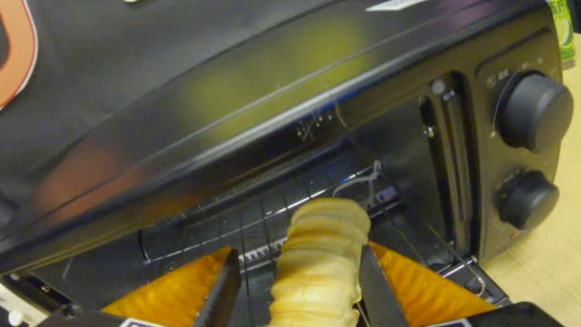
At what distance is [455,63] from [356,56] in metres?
0.035

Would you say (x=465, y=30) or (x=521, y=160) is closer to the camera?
(x=465, y=30)

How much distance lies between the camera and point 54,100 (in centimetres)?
43.2

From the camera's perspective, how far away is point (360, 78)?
0.086 m

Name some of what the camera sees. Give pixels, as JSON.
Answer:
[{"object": "wire rack", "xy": [219, 231]}, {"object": "black toaster oven", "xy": [295, 87]}]

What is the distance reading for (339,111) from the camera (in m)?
0.087

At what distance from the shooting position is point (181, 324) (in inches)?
3.31

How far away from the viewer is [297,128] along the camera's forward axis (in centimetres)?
8.8

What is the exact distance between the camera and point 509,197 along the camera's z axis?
5.06 inches

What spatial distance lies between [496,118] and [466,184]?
0.038 meters

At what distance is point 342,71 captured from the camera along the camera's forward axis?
96 mm

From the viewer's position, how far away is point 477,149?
0.108 meters

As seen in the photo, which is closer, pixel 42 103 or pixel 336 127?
pixel 336 127

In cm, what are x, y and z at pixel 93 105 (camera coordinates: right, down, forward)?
(-33.5, -10.3, 44.8)

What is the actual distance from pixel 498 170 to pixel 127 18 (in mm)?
534

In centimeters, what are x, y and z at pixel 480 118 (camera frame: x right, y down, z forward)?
(7.0, -1.8, 10.0)

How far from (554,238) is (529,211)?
0.091 meters

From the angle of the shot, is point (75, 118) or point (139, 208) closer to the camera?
point (139, 208)
